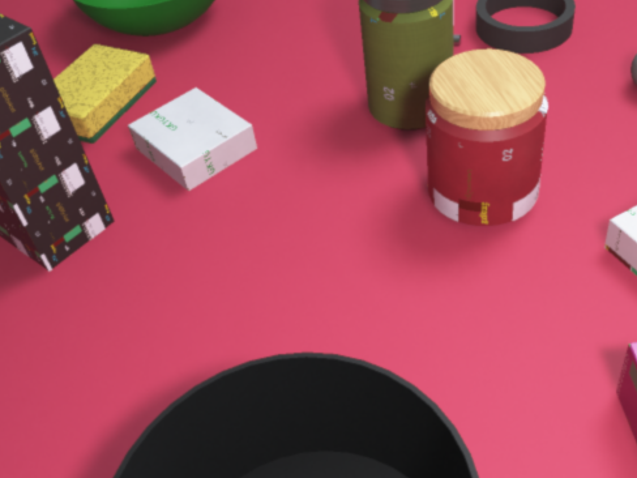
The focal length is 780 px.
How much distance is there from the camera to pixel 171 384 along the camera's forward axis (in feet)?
1.683

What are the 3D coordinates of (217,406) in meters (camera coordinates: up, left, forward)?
(-0.086, 0.052, 0.408)

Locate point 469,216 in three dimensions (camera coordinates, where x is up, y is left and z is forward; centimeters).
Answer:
(1.7, -11.0, 56.3)

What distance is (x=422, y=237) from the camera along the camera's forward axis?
57.5 centimetres

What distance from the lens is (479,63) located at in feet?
1.763

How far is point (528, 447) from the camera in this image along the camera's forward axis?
45.1cm

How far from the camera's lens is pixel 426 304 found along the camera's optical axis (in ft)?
1.743

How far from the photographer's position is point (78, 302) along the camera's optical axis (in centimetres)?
57.3

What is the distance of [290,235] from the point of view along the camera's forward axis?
59.3 centimetres

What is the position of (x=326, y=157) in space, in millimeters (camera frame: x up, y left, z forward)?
(68, -7, 651)

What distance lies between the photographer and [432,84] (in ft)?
1.729

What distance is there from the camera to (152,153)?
0.661 meters
